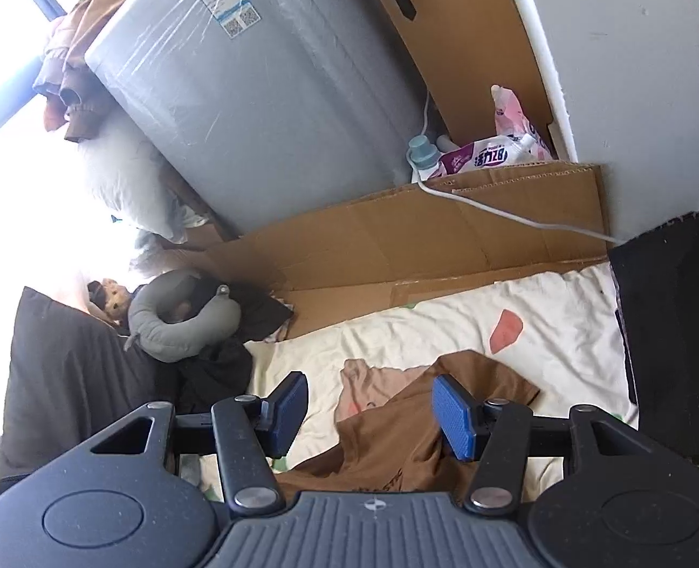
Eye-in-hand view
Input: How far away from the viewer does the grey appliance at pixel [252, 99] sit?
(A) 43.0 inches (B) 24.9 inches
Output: (B)
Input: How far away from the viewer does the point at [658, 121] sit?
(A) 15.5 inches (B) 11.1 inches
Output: (A)
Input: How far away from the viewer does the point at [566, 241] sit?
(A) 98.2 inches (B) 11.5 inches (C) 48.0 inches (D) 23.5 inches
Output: (D)
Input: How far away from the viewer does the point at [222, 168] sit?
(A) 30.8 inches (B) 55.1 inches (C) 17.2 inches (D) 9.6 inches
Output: (A)
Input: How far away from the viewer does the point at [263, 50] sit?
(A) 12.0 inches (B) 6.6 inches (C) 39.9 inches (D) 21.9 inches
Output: (D)
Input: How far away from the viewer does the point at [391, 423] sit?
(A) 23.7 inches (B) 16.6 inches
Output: (A)
